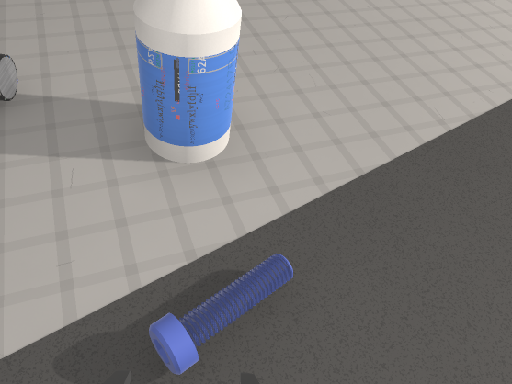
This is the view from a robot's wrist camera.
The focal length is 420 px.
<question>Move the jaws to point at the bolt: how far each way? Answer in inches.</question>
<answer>Right 0.4 inches and up 0.1 inches.</answer>
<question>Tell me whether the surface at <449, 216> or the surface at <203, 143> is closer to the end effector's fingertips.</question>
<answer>The surface at <203, 143>.</answer>
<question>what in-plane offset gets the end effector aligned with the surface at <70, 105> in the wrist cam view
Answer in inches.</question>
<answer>Left 4.2 inches and up 4.1 inches.</answer>
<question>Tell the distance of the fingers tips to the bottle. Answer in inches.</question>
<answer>Roughly 6.2 inches.</answer>
